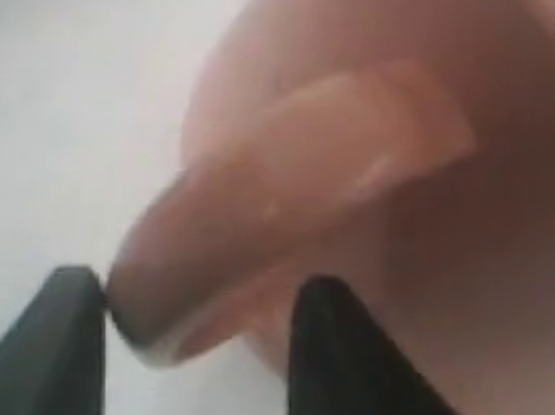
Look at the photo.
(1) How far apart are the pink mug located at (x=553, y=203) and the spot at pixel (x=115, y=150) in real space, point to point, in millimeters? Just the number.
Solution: 99
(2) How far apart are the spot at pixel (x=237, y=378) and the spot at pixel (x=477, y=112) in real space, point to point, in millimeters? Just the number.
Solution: 83
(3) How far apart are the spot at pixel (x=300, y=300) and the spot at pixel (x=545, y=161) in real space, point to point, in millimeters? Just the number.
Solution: 31
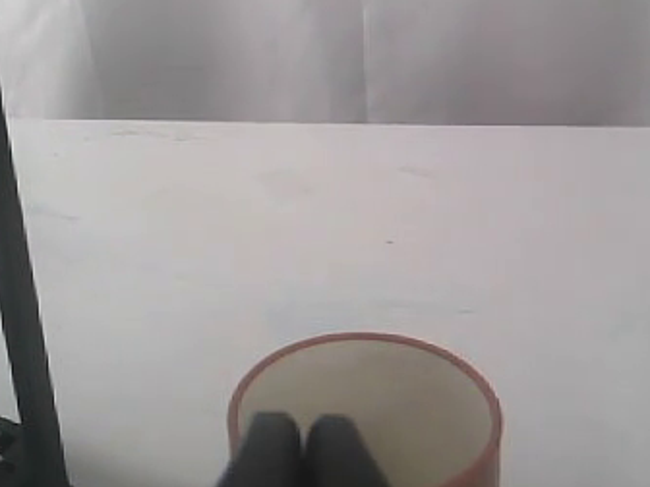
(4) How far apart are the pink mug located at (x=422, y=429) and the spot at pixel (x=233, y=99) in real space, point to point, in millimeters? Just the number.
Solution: 566
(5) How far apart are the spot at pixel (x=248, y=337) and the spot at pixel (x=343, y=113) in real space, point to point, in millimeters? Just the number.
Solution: 371
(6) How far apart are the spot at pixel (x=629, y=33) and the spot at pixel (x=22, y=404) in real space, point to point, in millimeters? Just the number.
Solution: 588
